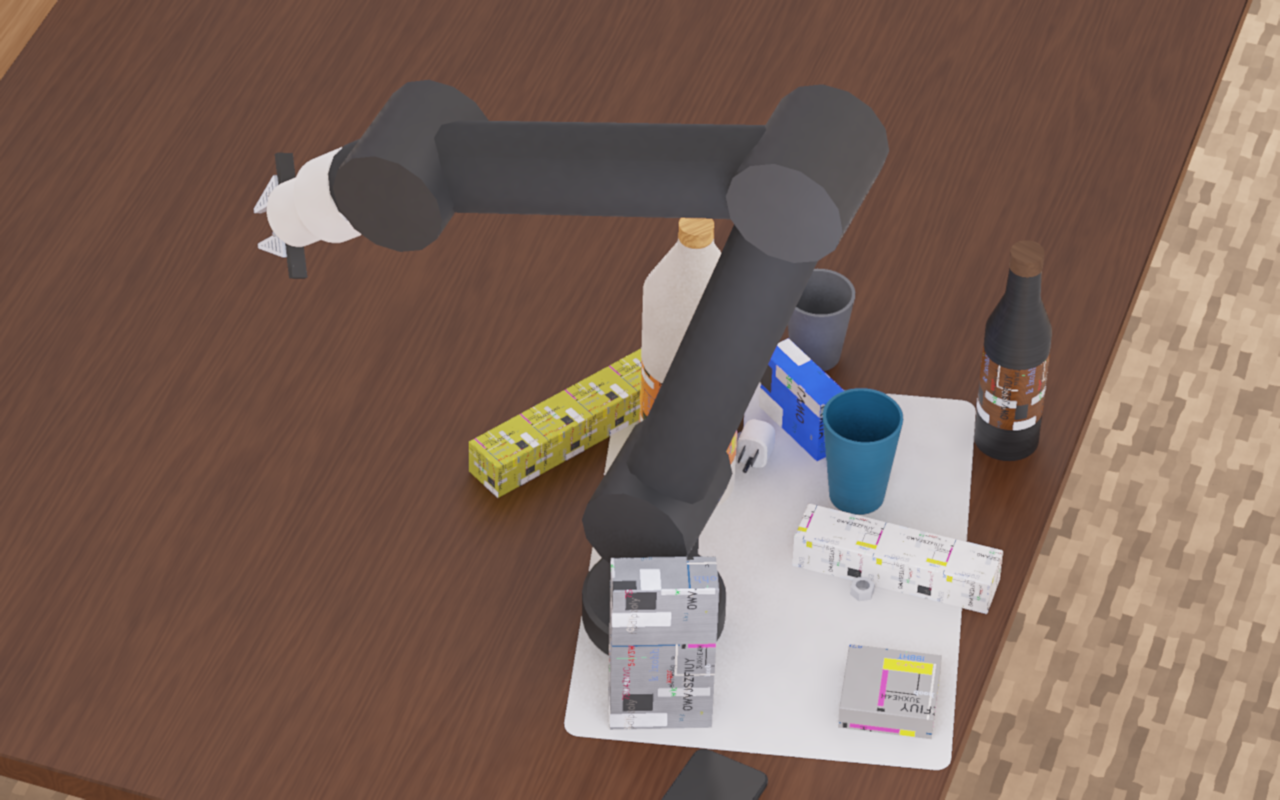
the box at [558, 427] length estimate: 0.2m
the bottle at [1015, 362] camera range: 3.8m
